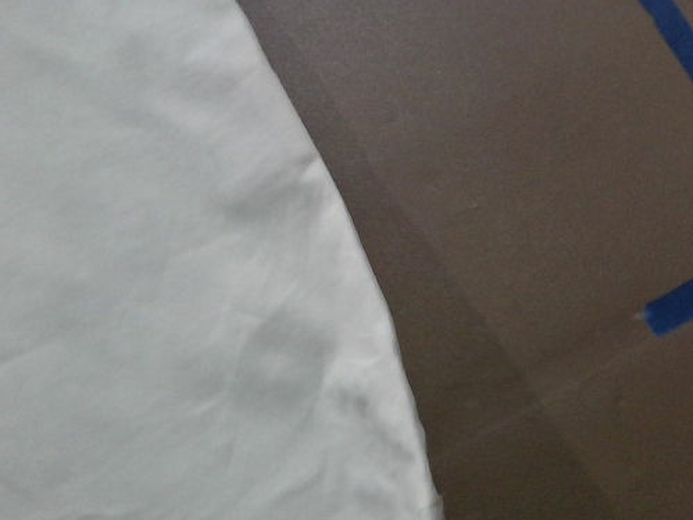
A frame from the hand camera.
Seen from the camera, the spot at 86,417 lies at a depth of 0.19 m.
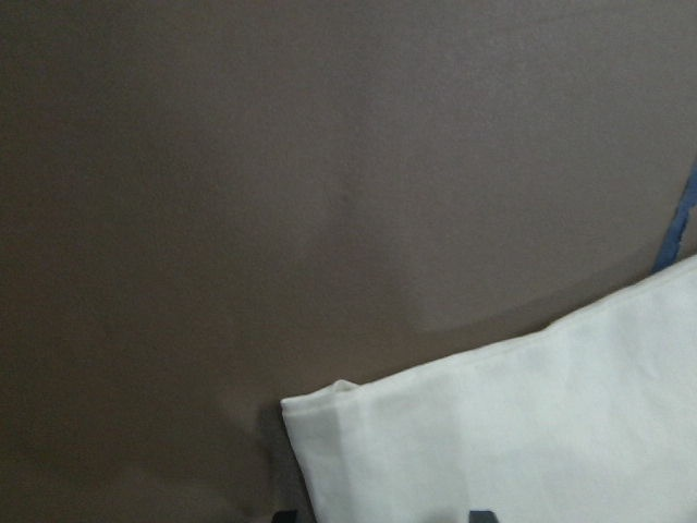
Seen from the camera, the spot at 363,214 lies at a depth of 0.17 m.
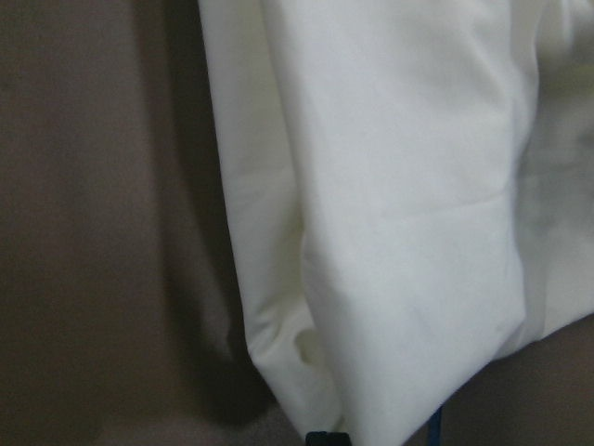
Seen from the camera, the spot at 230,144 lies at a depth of 0.16 m.
